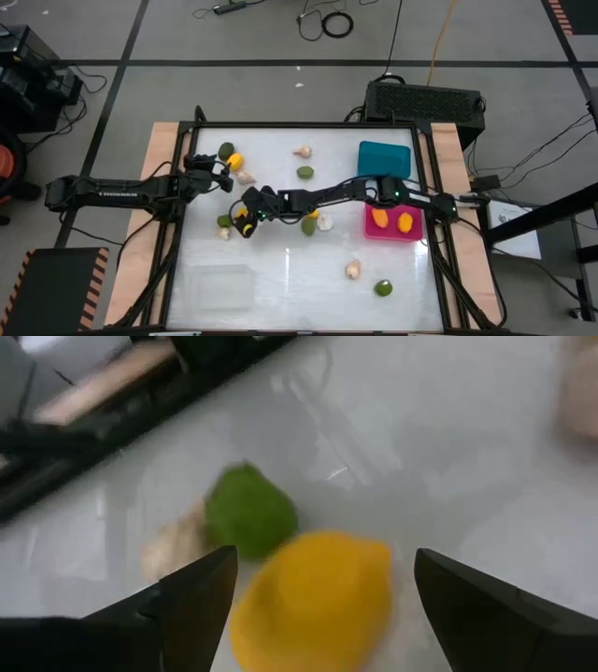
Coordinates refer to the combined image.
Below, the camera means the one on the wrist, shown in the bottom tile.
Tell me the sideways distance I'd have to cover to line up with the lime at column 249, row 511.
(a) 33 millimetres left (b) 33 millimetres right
a

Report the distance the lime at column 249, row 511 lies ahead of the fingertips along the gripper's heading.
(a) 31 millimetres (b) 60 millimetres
a

